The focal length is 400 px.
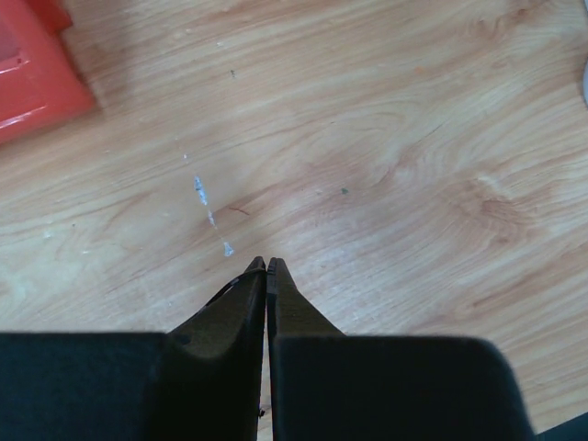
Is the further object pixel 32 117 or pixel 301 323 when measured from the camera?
pixel 32 117

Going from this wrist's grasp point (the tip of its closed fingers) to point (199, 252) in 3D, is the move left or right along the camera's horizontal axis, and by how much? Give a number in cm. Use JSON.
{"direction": "left", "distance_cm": 3.7}

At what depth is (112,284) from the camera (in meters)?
0.191

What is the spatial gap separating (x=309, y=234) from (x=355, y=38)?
0.103 m

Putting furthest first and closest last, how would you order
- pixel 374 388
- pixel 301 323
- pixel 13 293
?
pixel 13 293
pixel 301 323
pixel 374 388

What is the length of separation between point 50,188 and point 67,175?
1.0 centimetres

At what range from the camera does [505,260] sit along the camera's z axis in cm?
20.2

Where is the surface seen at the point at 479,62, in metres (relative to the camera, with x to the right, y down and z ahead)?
(0.096, -0.082, 0.205)

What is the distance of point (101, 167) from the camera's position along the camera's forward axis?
19.2 cm

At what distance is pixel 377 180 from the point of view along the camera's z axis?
0.200m

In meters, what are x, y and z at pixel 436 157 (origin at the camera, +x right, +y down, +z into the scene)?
(0.073, -0.032, 0.202)

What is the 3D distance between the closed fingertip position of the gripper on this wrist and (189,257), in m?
0.061

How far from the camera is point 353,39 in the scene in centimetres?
20.1

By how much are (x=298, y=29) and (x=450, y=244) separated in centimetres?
13.4

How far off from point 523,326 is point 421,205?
81 mm

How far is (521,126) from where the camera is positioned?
0.205 m

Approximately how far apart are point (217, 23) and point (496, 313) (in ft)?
0.669

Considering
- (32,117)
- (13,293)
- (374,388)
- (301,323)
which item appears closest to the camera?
(374,388)

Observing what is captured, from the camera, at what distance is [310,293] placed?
7.72 inches

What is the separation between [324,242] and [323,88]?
0.077 m

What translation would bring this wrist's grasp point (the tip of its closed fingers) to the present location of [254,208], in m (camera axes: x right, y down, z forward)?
(-0.011, -0.025, 0.047)

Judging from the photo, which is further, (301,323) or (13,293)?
(13,293)

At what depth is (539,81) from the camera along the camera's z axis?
206 mm

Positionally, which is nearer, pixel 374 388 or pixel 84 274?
pixel 374 388

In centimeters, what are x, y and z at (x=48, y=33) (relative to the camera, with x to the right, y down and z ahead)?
(-9.2, -7.0, 14.5)

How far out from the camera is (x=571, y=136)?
206 mm

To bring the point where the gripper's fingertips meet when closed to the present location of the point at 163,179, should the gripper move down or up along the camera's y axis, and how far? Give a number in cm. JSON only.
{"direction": "up", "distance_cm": 3.9}
